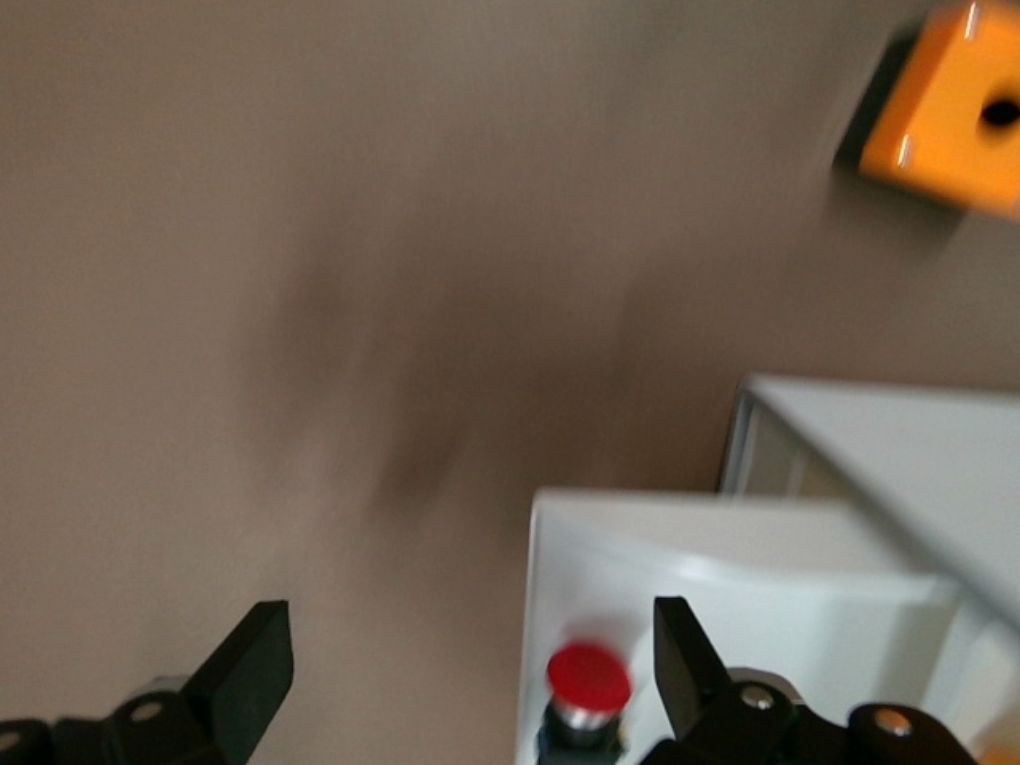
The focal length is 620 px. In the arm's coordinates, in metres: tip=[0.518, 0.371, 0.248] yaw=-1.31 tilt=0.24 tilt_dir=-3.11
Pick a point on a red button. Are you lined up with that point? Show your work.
Red button: pixel (590, 678)
Where the gripper would land: (513, 344)
Offset right in the picture ≈ 0.040 m
Offset up in the picture ≈ -0.099 m
Picture right, in the arm's axes = (cos(yaw), sin(yaw)) = (cos(-1.31), sin(-1.31)) = (0.258, -0.966)
Picture up, in the arm's axes = (-sin(yaw), cos(yaw)) = (0.966, 0.258)
Move = offset right × picture right + offset up × picture up = 0.040 × (0.258, -0.966) + (-0.099) × (0.966, 0.258) = (-0.085, -0.064) m
Goal = tip + move = (0.518, 0.371) + (-0.085, -0.064) = (0.433, 0.307) m
Length of the move = √((-0.085)² + (-0.064)²) = 0.106 m
Lined up (within 0.02 m)? 0.106 ≥ 0.02, so no
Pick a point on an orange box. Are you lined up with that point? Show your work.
Orange box: pixel (944, 139)
Where the gripper would land: (513, 344)
Offset right in the picture ≈ 0.214 m
Offset up in the picture ≈ 0.121 m
Picture right, in the arm's axes = (cos(yaw), sin(yaw)) = (cos(-1.31), sin(-1.31)) = (0.258, -0.966)
Picture up, in the arm's axes = (-sin(yaw), cos(yaw)) = (0.966, 0.258)
Move = offset right × picture right + offset up × picture up = 0.214 × (0.258, -0.966) + 0.121 × (0.966, 0.258) = (0.172, -0.176) m
Goal = tip + move = (0.518, 0.371) + (0.172, -0.176) = (0.690, 0.195) m
Length of the move = √(0.172² + (-0.176)²) = 0.246 m
Lined up (within 0.02 m)? 0.246 ≥ 0.02, so no
